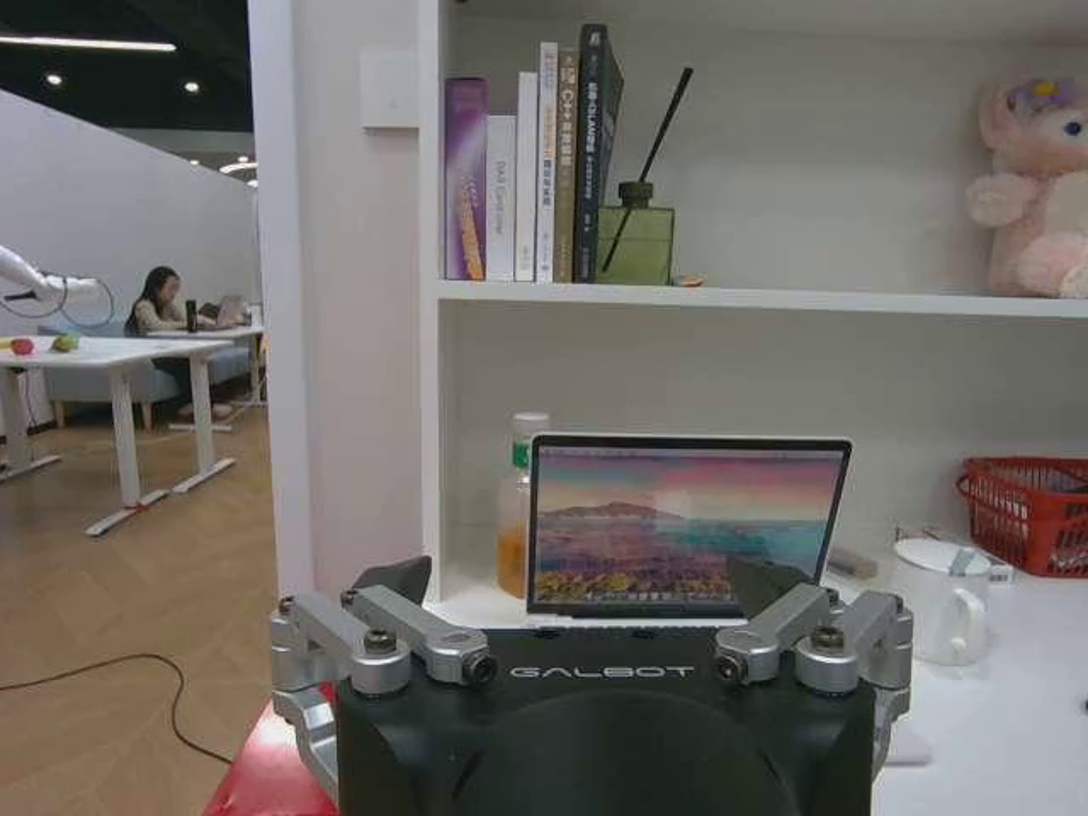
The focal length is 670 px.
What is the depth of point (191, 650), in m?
1.978
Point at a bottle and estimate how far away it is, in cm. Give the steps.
Pixel: (504, 565)
Edges: (505, 590), (530, 413)
Span in pixels = √((530 - 505)² + (590 - 413)²) = 179 px
Actual span ≈ 20.6 cm
Depth = focal length · actual span / span in pixels = 670 · 20.6 / 179 = 77.1 cm
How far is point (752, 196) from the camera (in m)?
0.884
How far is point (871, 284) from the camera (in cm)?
90.8
